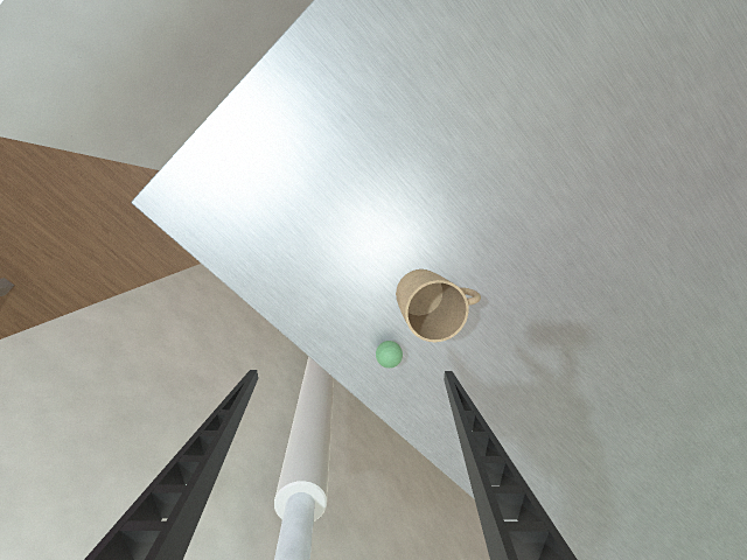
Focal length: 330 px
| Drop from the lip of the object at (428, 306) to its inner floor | 0.096 m |
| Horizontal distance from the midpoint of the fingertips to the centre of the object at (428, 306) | 0.132 m |
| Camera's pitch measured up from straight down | 13 deg |
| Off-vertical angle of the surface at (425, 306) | 89 deg |
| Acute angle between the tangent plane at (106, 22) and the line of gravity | 0 deg |
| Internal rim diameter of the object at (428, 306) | 0.078 m |
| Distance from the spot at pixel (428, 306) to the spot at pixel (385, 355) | 0.105 m |
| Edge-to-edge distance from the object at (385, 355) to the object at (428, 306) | 0.044 m |
